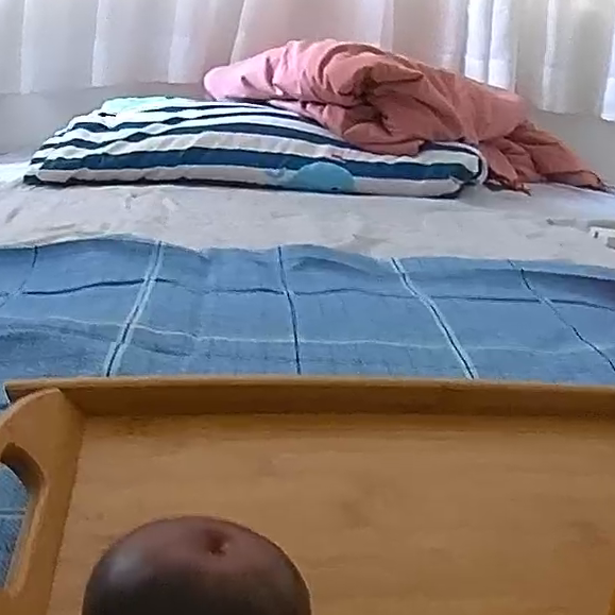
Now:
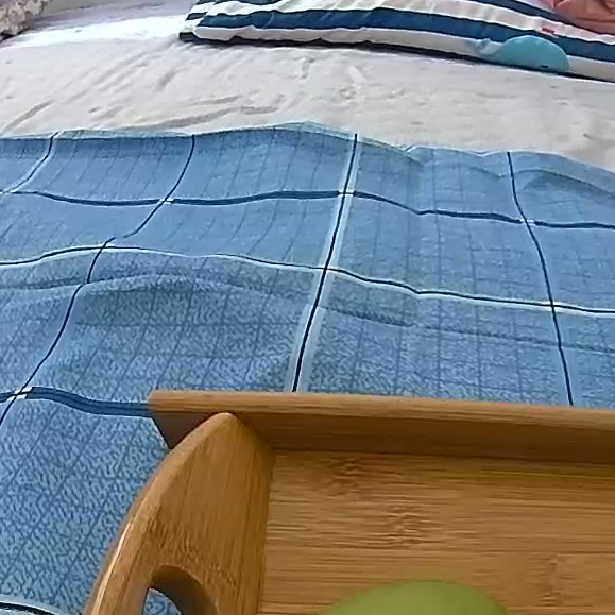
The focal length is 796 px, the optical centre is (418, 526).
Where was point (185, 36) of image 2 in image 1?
[29, 179]
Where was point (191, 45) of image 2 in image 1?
[34, 186]
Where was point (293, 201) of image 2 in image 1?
[110, 288]
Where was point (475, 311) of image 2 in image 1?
[237, 344]
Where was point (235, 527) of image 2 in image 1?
[59, 444]
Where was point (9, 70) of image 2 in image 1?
out of view
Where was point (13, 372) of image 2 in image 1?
out of view
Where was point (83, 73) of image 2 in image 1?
out of view
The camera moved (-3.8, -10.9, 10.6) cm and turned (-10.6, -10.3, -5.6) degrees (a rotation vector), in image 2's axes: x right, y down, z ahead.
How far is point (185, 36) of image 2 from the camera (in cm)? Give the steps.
Match in image 1: (29, 179)
Lens distortion: too large to triangulate
Depth ≈ 91.0 cm
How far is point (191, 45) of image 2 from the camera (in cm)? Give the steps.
Match in image 1: (34, 186)
Lens distortion: too large to triangulate
Depth ≈ 86.6 cm
